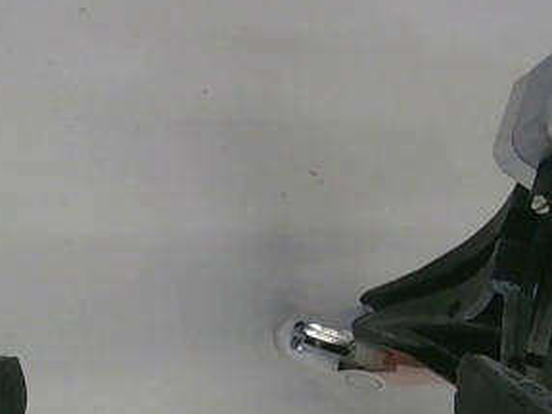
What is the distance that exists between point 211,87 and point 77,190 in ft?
0.380

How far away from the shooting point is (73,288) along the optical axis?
0.394 metres

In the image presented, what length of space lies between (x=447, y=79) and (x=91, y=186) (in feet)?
0.932

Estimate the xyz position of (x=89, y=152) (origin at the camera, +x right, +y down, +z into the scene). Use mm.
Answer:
(-107, -31, 431)

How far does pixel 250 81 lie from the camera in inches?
19.55

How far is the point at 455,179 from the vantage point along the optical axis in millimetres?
532

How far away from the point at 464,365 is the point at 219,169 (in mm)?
327

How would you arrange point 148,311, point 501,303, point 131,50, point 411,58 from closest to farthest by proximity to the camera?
point 501,303
point 148,311
point 131,50
point 411,58

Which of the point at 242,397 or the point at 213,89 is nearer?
the point at 242,397

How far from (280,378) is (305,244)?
0.285 ft

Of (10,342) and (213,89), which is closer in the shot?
(10,342)

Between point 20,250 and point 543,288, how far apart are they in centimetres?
26.0

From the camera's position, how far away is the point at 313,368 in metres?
0.429

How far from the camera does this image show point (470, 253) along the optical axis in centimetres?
32.0

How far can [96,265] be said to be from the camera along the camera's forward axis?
0.404m

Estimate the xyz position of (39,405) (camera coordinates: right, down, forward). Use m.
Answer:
(-0.118, 0.099, 0.362)

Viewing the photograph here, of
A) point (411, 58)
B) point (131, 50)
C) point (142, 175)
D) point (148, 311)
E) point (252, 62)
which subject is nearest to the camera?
point (148, 311)

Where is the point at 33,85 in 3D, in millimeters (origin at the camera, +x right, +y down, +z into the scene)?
(-140, -70, 434)

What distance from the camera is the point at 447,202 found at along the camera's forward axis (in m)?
0.521

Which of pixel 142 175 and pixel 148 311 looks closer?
pixel 148 311

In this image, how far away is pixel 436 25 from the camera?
58.7 centimetres

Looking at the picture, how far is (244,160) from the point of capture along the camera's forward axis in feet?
1.544

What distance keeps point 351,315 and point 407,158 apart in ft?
0.418
